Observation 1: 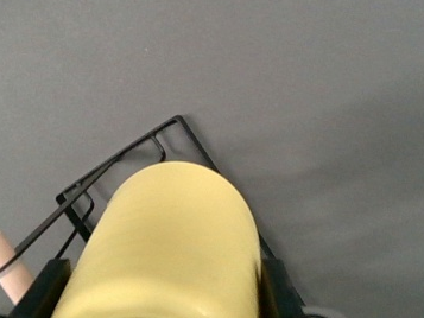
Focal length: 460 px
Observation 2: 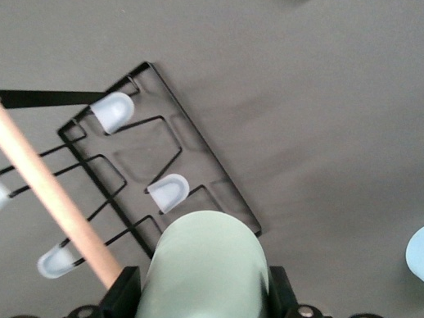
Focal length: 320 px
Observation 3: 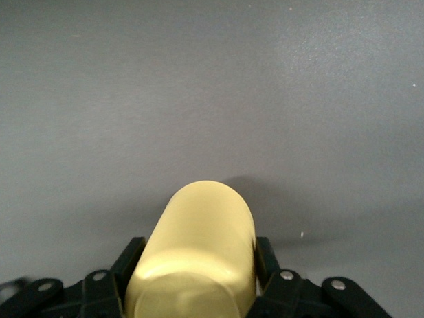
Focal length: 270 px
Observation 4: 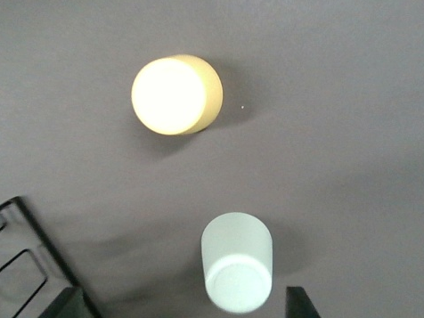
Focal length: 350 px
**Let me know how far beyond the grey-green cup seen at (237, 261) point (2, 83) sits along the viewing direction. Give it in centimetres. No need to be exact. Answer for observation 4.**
around 6 cm

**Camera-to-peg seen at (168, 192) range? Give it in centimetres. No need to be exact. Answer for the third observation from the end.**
around 21 cm

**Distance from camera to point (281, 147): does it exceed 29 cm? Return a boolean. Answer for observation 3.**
false

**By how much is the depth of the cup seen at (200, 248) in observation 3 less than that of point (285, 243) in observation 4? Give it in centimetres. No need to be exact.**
26 cm

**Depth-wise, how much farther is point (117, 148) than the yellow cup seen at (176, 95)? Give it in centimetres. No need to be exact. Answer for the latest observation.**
around 9 cm

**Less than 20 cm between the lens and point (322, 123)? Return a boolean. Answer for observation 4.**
false

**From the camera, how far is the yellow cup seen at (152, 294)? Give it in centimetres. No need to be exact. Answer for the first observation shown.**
around 11 cm

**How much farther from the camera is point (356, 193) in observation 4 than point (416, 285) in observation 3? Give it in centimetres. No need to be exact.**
14 cm

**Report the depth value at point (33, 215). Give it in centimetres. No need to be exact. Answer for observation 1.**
around 41 cm

